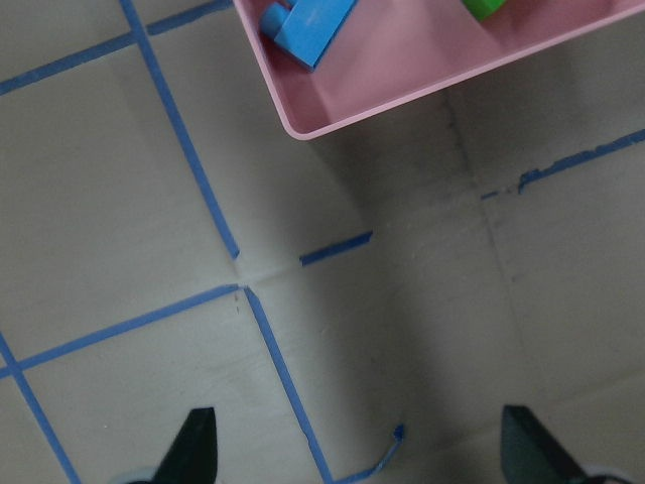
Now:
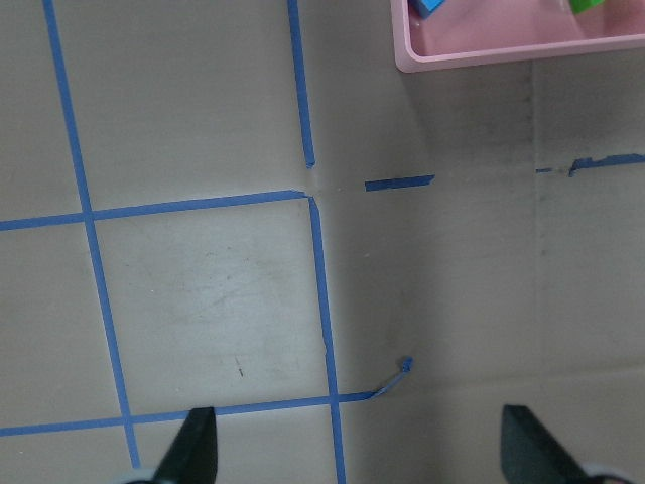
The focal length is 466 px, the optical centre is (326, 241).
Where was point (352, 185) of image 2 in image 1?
[286, 263]
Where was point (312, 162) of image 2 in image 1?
[237, 251]
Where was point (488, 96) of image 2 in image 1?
[407, 132]
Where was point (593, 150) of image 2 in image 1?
[537, 160]
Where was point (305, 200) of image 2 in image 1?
[241, 291]
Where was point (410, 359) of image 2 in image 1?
[401, 425]
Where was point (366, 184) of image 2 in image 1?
[300, 258]
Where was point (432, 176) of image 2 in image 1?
[370, 233]
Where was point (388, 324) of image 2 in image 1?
[366, 396]
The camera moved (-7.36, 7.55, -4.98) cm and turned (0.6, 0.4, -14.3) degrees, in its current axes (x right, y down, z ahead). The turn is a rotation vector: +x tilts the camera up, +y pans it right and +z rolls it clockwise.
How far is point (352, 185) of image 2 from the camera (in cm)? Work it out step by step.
Match in image 1: (286, 263)
Lens distortion: small
With the camera's turn undone = (286, 263) rotated by (-0.6, -0.4, 14.3) degrees = (278, 257)
Disparity in x = 278 - 352 = -74 px
Pixels from centre = 278 - 326 = -48 px
Depth = (focal length × move right - pixels from centre × move ahead) / disparity = (466 × (-7.36) - (-48) × (-4.98)) / (-74) = (-3429.76 - 239.04) / (-74) = -3668.8 / (-74) = 49.6 cm
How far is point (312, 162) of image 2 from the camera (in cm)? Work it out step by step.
Match in image 1: (237, 251)
Lens distortion: small
With the camera's turn undone = (237, 251) rotated by (-0.6, -0.4, 14.3) degrees = (233, 233)
Disparity in x = 233 - 312 = -79 px
Pixels from centre = 233 - 326 = -93 px
Depth = (focal length × move right - pixels from centre × move ahead) / disparity = (466 × (-7.36) - (-93) × (-4.98)) / (-79) = (-3429.76 - 463.14) / (-79) = -3892.9 / (-79) = 49.3 cm
